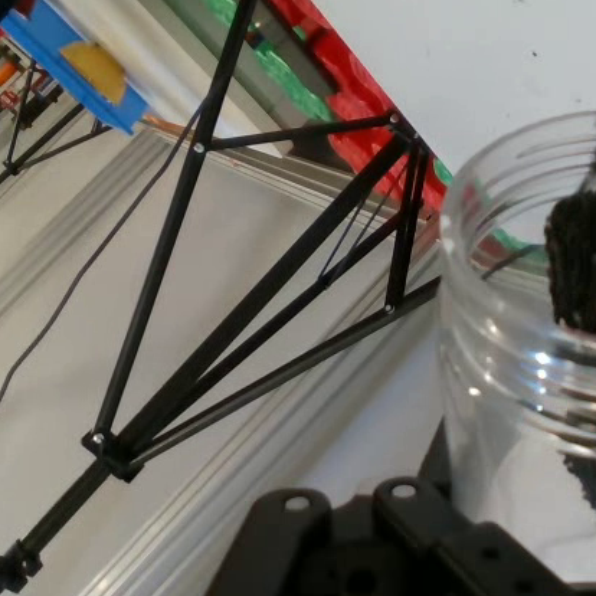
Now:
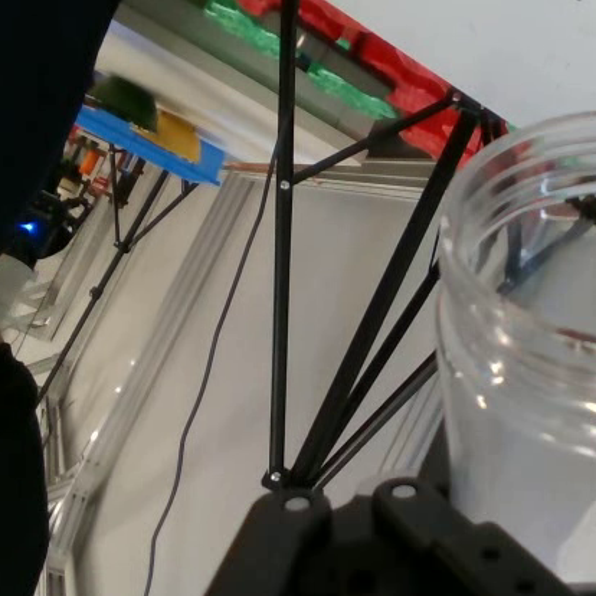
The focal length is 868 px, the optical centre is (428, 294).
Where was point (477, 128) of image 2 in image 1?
[404, 156]
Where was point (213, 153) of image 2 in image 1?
[136, 101]
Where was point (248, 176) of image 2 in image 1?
[164, 136]
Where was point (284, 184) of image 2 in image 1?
[198, 147]
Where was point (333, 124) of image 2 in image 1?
[266, 108]
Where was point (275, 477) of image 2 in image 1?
[98, 438]
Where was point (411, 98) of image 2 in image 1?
[350, 106]
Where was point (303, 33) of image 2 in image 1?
[263, 9]
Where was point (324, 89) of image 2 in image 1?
[267, 72]
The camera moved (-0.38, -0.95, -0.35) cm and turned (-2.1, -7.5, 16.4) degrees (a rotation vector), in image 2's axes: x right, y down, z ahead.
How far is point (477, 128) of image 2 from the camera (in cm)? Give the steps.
Match in image 1: (404, 156)
Lens distortion: small
Corrected for the turn = (404, 156) rotated by (2.1, 7.5, -16.4) degrees = (474, 120)
Disparity in y = 120 - 128 = -8 px, too small to triangulate
Estimated depth ≈ 92.6 cm
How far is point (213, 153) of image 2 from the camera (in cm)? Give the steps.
Match in image 1: (136, 101)
Lens distortion: small
Corrected for the turn = (136, 101) rotated by (2.1, 7.5, -16.4) degrees = (210, 148)
Disparity in y = 148 - 153 = -5 px, too small to triangulate
Estimated depth ≈ 183.1 cm
